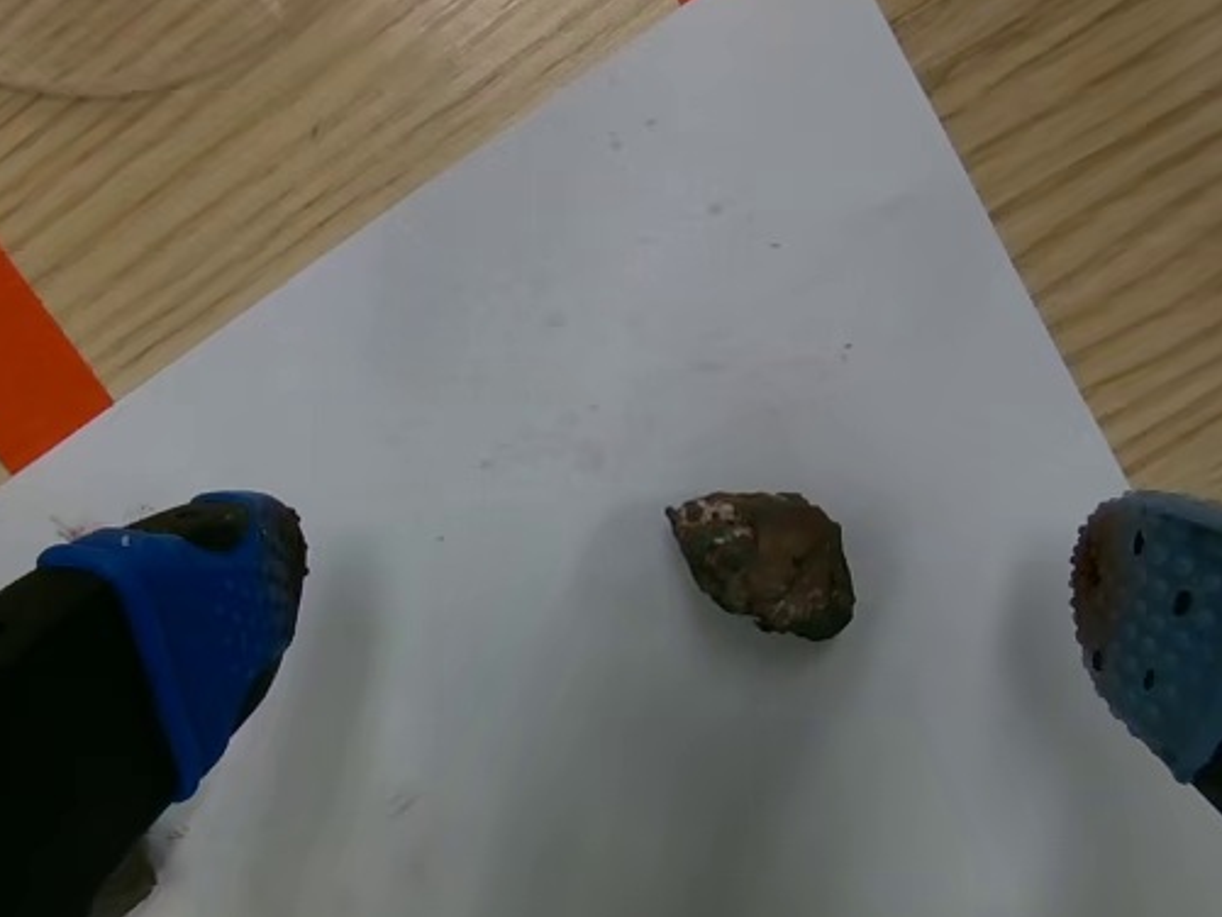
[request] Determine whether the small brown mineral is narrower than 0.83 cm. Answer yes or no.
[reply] no
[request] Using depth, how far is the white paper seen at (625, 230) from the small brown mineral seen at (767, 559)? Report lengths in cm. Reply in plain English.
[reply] Straight-line distance, the white paper to the small brown mineral: 5 cm.
